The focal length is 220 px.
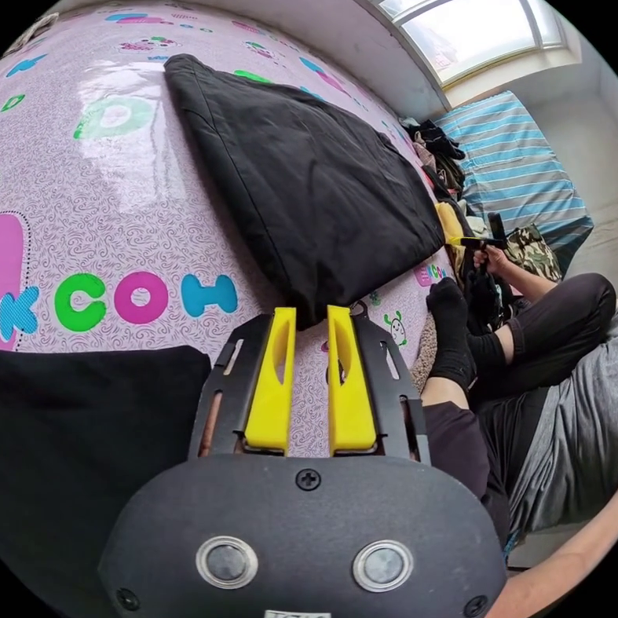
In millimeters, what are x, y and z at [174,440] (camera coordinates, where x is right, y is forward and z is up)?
(-102, 132, -101)

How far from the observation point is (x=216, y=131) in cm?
19.6

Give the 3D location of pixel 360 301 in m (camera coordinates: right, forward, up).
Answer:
(0.082, 0.351, 0.012)

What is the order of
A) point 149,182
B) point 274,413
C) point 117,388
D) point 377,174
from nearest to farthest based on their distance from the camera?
point 274,413 → point 117,388 → point 149,182 → point 377,174

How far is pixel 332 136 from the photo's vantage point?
36.5 centimetres

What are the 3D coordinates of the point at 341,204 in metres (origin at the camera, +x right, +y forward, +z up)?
(0.049, 0.309, 0.156)

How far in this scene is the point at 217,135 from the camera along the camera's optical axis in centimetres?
19.5

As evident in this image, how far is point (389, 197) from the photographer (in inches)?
17.31

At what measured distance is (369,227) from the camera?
346 mm

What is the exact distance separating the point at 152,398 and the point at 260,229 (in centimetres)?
17.8

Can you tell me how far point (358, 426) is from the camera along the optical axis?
0.066 m

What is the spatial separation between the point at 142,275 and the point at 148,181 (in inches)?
4.34

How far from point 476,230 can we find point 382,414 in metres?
1.813

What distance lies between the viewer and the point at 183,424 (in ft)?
0.460

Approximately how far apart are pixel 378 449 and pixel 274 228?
0.209 metres

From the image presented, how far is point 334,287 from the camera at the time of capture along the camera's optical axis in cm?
26.5

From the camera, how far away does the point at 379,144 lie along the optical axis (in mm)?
544

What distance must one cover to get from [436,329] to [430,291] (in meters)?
0.142

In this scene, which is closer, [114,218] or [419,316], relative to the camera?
[114,218]

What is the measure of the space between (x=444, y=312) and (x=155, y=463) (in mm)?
589

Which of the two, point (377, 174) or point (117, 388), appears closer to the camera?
point (117, 388)

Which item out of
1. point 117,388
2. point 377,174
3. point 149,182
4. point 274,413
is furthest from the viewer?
point 377,174

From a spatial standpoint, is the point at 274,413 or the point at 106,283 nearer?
the point at 274,413
